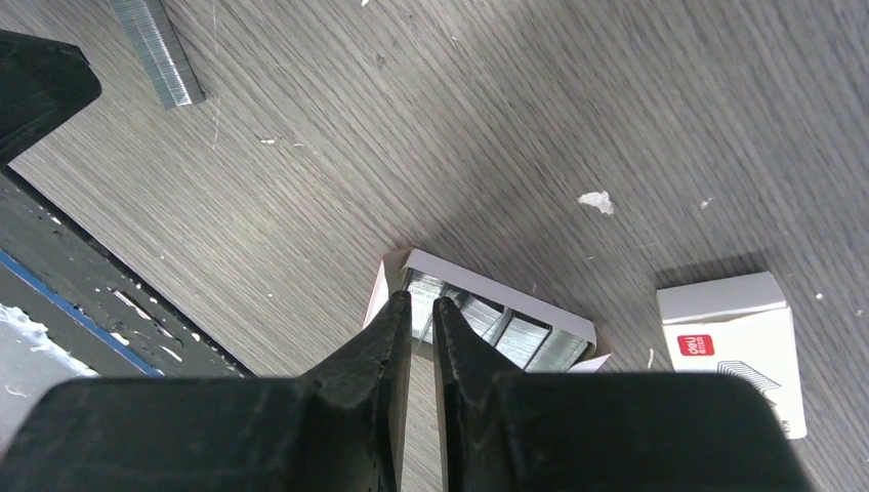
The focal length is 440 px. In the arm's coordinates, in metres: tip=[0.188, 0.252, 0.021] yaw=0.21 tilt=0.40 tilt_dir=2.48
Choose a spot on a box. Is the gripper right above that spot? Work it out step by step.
Box: pixel (726, 317)
Spot straight below the gripper: (424, 295)
Error right in the picture ≈ 0.087 m
Error up in the picture ≈ 0.017 m, after correcting for the viewing angle (in raw pixels, the point is below the landing spot)
Picture right, in the arm's axes = (cos(yaw), sin(yaw)) = (cos(0.21), sin(0.21)) = (0.978, 0.208)
Picture up, in the arm's axes = (-sin(yaw), cos(yaw)) = (-0.208, 0.978)
Move = error right × picture right + error up × picture up = 0.087 × (0.978, 0.208) + 0.017 × (-0.208, 0.978) = (0.082, 0.035) m
Goal = tip + move = (0.188, 0.252) + (0.082, 0.035) = (0.270, 0.287) m
Length of the move = √(0.082² + 0.035²) = 0.089 m
Lined up (within 0.02 m)? 0.089 ≥ 0.02, so no
